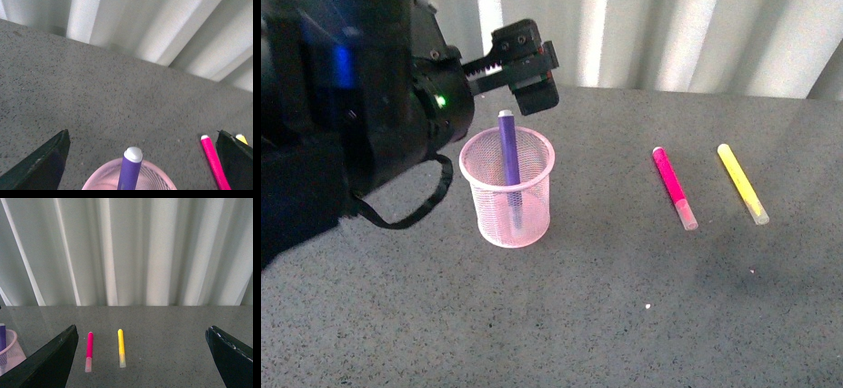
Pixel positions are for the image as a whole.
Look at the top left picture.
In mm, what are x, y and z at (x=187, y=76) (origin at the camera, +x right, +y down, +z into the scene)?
(144, -43, 437)

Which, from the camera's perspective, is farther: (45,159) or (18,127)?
(18,127)

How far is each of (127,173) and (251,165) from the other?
0.275ft

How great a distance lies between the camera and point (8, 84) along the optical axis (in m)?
0.252

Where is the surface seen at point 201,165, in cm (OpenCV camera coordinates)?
(12.4, 11.7, 30.0)

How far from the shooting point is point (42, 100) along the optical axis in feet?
0.846

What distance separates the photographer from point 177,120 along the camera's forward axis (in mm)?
339

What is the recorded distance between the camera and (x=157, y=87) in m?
0.370

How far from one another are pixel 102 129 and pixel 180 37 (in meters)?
0.235

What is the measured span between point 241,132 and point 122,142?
28.9 centimetres

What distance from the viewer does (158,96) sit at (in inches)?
14.06

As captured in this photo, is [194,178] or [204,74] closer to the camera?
[194,178]

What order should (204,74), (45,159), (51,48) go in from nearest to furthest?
(45,159)
(51,48)
(204,74)

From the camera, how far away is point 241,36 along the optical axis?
361mm

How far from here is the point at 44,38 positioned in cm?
33.0

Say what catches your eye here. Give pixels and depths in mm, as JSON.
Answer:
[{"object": "purple pen", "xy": [128, 179], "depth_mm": 136}]

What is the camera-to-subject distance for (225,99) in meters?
0.447

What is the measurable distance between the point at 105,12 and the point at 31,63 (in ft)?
0.488
